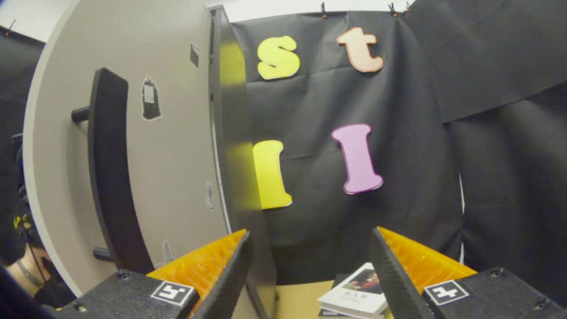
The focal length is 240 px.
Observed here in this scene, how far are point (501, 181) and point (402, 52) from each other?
71.2 cm

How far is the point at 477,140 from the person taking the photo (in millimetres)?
601

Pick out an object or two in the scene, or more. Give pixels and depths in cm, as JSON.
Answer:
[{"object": "open door", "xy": [161, 114], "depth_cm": 23.1}]

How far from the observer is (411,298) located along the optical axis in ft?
0.22

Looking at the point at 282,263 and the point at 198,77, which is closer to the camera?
the point at 198,77

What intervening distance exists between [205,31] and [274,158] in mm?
613

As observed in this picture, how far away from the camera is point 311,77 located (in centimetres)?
91.0

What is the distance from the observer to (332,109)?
88.0 centimetres

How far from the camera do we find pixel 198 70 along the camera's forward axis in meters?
0.36

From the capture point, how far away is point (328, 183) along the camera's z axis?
2.867ft

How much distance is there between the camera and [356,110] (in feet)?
2.81

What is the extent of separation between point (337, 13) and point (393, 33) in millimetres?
289

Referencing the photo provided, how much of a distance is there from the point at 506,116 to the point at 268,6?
115.5 cm

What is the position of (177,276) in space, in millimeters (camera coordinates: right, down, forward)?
(-52, 64, 91)

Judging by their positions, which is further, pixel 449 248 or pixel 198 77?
pixel 449 248

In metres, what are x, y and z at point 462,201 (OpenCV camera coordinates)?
(0.706, 0.208, 0.725)

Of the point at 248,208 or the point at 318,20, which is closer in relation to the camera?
the point at 248,208

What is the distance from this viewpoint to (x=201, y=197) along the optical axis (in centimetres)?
32.1
